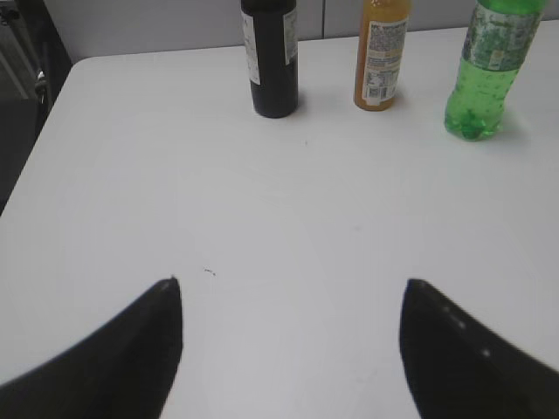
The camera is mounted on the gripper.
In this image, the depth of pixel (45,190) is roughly 0.461 m.
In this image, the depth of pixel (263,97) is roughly 0.524 m.
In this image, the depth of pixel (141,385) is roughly 0.091 m.
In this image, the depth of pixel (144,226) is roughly 0.427 m.
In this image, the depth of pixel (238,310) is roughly 0.361 m.
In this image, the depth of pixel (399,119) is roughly 0.526 m.
